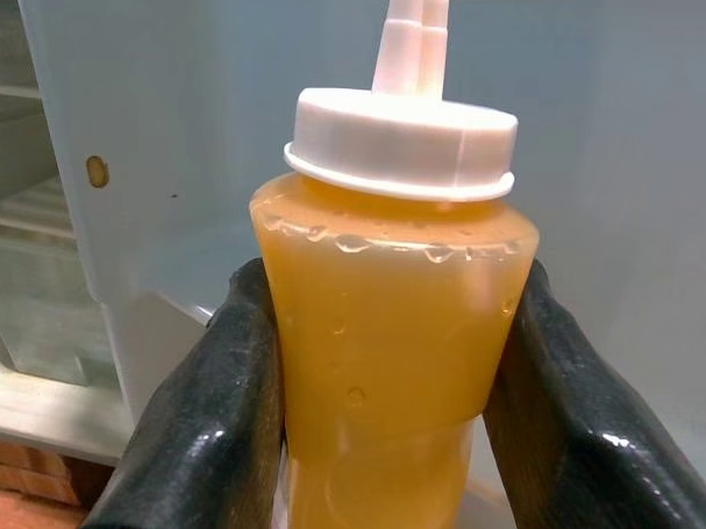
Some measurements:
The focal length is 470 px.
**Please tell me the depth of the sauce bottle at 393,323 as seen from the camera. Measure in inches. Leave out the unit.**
2.5

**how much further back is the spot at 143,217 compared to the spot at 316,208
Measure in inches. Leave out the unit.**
6.7

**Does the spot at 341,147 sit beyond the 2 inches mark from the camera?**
Yes

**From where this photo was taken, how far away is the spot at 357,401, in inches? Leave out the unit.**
2.8

